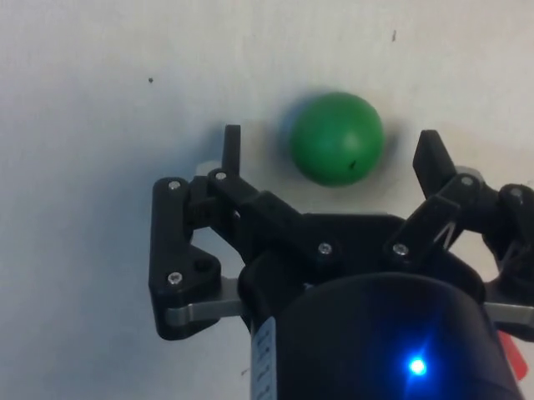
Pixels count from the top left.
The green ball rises 42 mm from the table.
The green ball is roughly 43 mm across.
